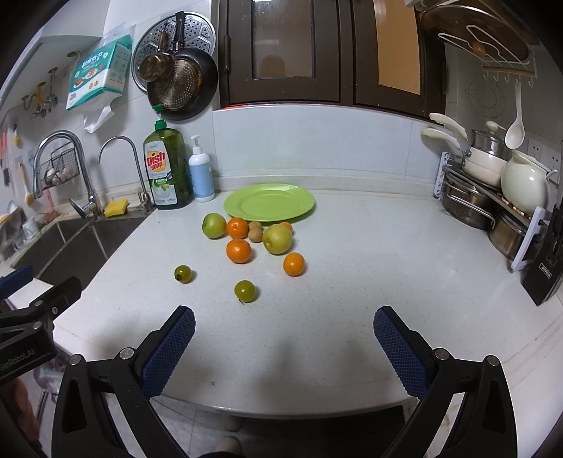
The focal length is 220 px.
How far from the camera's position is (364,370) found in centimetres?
19.6

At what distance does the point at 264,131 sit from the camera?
548mm

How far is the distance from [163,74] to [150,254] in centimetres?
47.3

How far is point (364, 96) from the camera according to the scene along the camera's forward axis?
524 millimetres

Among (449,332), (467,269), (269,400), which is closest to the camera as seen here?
(269,400)

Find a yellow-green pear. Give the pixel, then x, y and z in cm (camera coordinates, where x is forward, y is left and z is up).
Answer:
[277,239], at (35.1, 1.1, 0.4)

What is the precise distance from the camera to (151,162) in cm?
46.5

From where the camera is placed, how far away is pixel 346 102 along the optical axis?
1.784ft

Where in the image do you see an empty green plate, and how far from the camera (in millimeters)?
[269,203], 539 millimeters

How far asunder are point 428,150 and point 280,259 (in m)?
0.603

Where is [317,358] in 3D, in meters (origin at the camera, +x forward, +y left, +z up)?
(0.216, -0.038, -0.130)

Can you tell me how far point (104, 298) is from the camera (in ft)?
0.890

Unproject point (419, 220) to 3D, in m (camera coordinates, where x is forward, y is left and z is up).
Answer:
(0.475, -0.345, 0.054)

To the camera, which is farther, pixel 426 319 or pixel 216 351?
pixel 426 319

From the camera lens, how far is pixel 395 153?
22.22 inches

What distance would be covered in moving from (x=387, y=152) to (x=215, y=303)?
0.610 m

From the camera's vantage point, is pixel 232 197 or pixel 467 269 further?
pixel 232 197

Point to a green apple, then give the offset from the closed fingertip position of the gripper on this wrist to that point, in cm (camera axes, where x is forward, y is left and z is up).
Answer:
(214,226), offset (26.6, 13.3, 6.7)

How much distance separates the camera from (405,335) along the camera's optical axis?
2.97 inches
